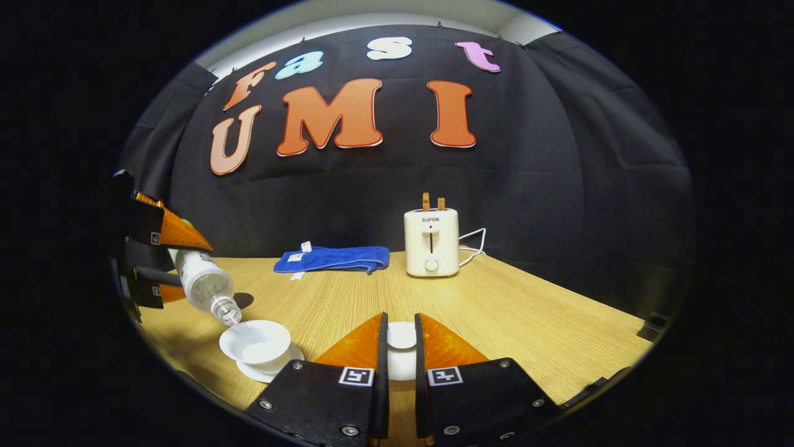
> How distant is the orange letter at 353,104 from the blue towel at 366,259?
58.4cm
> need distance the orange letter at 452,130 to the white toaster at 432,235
46.4cm
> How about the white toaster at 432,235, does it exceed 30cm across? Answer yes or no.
No
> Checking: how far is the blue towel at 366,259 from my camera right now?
55.7cm
